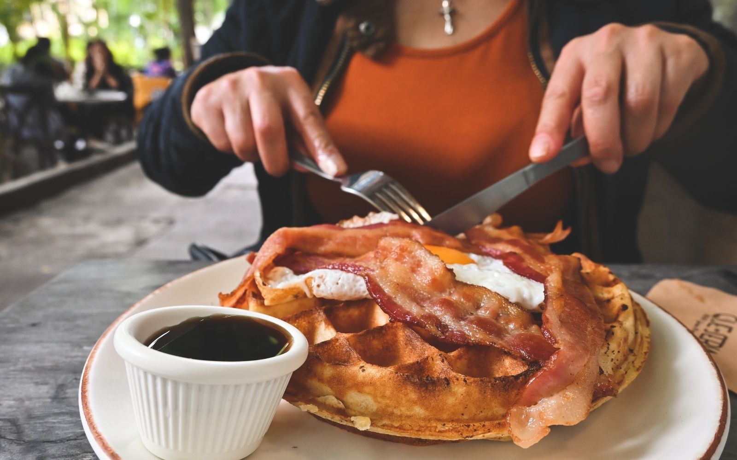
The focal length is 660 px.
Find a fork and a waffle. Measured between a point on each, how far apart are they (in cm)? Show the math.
Fork: pixel (372, 191), depth ≈ 35.5 cm
Waffle: pixel (415, 360), depth ≈ 24.7 cm
Gap in the image plane ≈ 7.1 cm
Depth gap = 35.5 - 24.7 = 10.8 cm
Straight-line distance = sqrt(gap in the image plane^2 + depth gap^2) = sqrt(7.1^2 + 10.8^2) = 12.9 cm
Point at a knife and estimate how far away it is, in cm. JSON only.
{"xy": [505, 191], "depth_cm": 33.1}
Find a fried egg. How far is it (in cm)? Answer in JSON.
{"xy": [451, 259], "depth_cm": 29.3}
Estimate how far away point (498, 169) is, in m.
0.463
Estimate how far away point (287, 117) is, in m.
0.385
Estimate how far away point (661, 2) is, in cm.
48.0
